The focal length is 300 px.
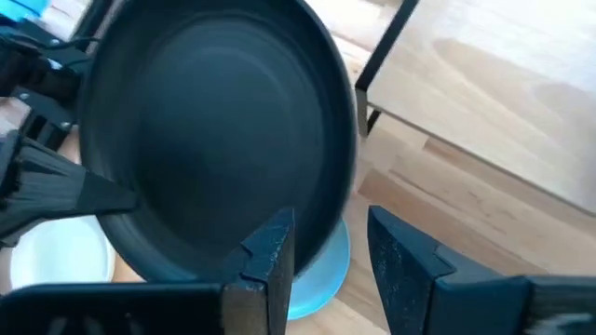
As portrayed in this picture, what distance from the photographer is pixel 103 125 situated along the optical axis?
23.0 centimetres

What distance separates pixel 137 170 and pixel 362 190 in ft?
0.89

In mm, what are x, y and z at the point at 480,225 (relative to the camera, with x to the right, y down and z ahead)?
(218, 70, 368)

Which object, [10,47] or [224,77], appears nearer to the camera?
[224,77]

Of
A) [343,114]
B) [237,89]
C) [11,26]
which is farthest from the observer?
[11,26]

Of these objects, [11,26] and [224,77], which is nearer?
[224,77]

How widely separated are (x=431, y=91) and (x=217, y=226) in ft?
0.67

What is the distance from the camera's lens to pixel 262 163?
0.21 m

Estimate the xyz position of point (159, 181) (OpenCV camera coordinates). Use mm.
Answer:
(-109, 10, 229)

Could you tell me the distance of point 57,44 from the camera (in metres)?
0.48

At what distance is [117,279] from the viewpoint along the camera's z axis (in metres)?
0.46

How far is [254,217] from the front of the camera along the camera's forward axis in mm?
210

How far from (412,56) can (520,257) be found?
10.97 inches

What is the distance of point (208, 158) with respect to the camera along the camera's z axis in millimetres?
219

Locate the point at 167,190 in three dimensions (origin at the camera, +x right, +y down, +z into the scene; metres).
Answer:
(-0.103, 0.016, 0.227)

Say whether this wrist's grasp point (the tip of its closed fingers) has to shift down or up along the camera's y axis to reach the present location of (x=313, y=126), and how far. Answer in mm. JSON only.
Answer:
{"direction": "up", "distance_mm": 47}

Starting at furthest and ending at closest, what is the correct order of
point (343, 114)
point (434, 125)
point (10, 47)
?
point (10, 47) > point (434, 125) > point (343, 114)

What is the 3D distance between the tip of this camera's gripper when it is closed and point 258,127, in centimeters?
12.0

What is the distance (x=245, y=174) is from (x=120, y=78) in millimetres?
123

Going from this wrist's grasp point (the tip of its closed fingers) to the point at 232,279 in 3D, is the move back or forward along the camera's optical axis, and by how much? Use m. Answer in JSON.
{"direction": "back", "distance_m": 0.051}

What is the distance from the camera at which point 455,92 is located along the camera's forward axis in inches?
9.76

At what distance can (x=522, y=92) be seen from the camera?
237 millimetres

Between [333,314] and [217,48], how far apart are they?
0.34 metres

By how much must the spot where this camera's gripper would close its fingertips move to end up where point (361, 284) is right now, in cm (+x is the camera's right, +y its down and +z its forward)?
(6.6, 13.2, 28.0)

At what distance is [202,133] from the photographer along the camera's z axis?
22.0 cm
